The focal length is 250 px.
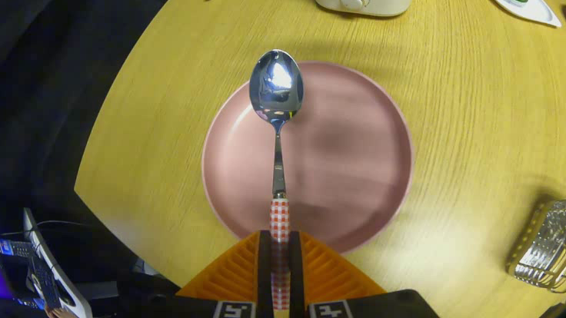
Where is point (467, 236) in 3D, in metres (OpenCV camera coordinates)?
(0.166, 0.086, 0.173)

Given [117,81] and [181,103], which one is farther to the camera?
[117,81]

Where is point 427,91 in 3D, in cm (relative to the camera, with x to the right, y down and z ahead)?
(14.6, -7.5, 21.5)

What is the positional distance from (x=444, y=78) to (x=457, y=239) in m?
0.182

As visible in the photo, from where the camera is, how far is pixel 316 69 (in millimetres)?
239

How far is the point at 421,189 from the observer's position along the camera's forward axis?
200 mm

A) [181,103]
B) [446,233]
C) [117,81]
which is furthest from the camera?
[117,81]

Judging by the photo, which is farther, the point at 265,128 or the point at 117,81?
the point at 117,81

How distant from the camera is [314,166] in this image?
232mm

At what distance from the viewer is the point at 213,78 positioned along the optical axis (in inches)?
12.20

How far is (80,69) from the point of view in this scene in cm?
59.5

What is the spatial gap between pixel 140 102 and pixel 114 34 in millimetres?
621

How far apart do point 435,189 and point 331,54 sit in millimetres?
198

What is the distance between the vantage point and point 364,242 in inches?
7.35

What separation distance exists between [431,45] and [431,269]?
0.875ft

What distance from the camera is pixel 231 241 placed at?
25.0cm

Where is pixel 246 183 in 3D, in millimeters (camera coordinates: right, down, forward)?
(-36, 29, 249)

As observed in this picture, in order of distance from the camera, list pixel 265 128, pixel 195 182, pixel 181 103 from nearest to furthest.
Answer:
pixel 265 128 < pixel 195 182 < pixel 181 103

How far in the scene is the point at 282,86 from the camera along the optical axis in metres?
0.165

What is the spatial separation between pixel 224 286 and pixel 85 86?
0.922 m

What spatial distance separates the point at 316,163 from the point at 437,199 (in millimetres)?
119

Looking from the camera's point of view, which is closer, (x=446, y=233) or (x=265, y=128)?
(x=446, y=233)

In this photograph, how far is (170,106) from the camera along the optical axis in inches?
12.81
